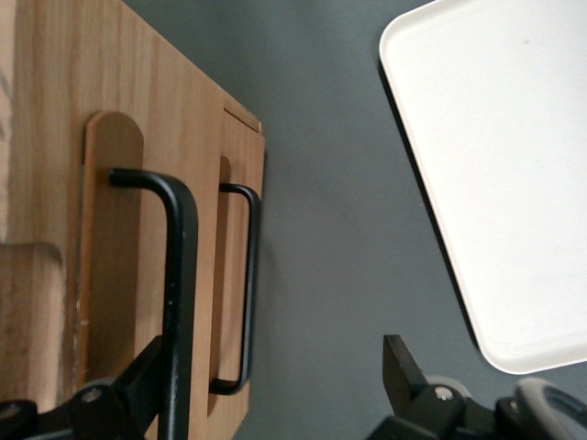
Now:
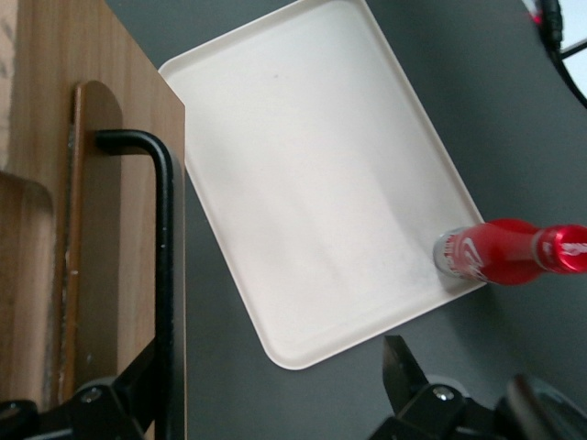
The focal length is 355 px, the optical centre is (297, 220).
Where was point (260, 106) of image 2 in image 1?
[502, 78]
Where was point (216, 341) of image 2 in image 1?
[424, 332]
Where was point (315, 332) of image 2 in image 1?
[538, 338]
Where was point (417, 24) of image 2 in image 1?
out of view
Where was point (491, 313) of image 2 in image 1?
out of view
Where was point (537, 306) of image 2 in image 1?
out of view
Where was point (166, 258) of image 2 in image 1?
moved
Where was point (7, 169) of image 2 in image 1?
moved
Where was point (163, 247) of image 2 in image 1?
moved
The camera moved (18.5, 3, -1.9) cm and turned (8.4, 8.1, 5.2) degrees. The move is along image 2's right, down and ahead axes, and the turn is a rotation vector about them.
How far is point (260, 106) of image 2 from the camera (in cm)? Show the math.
In image 1: (502, 78)
Lens distortion: small
Corrected for the turn = (502, 78) rotated by (-8.4, -8.1, -5.2) degrees = (422, 129)
Parallax in x = 422 − 260 = 162 px
Pixels from centre = 422 − 297 = 125 px
Depth = (focal length × move right − pixels from centre × move ahead) ÷ parallax = (355 × 18.5 − 125 × (-1.9)) ÷ 162 = (6567.5 − (-237.5)) ÷ 162 = 6805 ÷ 162 = 42.0 cm
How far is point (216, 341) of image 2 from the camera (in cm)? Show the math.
In image 1: (424, 332)
Lens distortion: small
Corrected for the turn = (424, 332) rotated by (-8.4, -8.1, -5.2) degrees = (387, 376)
Parallax in x = 387 − 216 = 171 px
Pixels from centre = 387 − 297 = 90 px
Depth = (focal length × move right − pixels from centre × move ahead) ÷ parallax = (355 × 18.5 − 90 × (-1.9)) ÷ 171 = (6567.5 − (-171)) ÷ 171 = 6738.5 ÷ 171 = 39.4 cm
